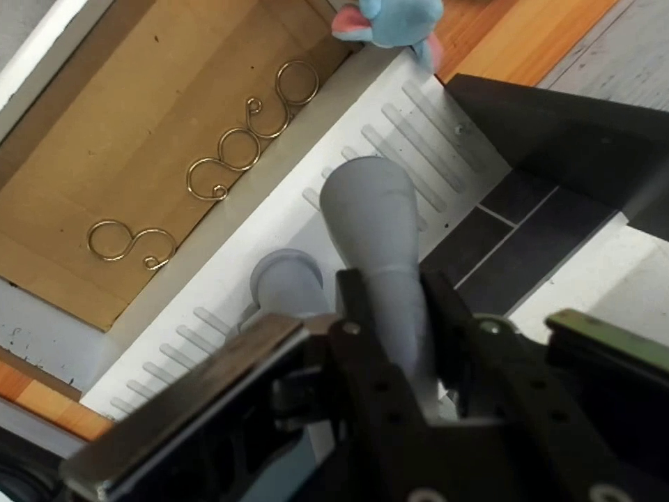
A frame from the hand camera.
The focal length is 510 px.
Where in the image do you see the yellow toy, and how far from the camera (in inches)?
This photo doesn't show any yellow toy.
what is distance of the spot at (160, 448) to the camera
It's roughly 3.3 inches from the lens.
How far away does the white ribbed ledge seen at (349, 131) sit from the point where this was shot?
Roughly 12.1 inches.
Estimate depth: the blue toy.
The depth is 10.4 inches.
